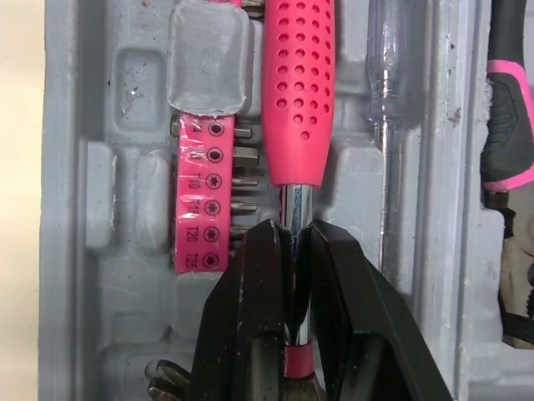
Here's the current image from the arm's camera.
Q1. How long do you think the pink bit strip is, in inches?
A1. 1.8

Q2. How wide should I open the fingers to get around the pink bit strip, in inches?
A2. 0.6

Q3. So how far away from us is the handle in this picture, in inches?
A3. 3.7

